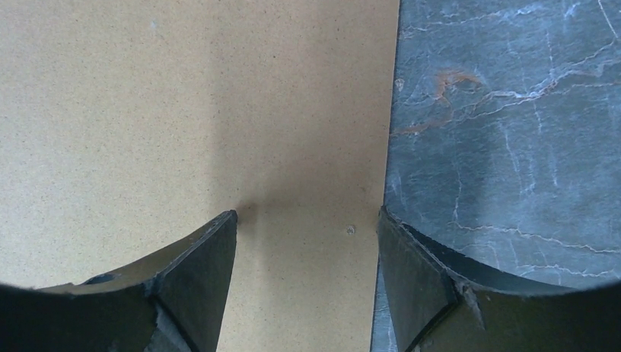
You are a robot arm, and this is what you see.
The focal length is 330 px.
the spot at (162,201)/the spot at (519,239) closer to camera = spot at (519,239)
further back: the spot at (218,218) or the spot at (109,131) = spot at (109,131)
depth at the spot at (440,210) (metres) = 0.145
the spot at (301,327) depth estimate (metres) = 0.164
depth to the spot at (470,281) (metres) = 0.069
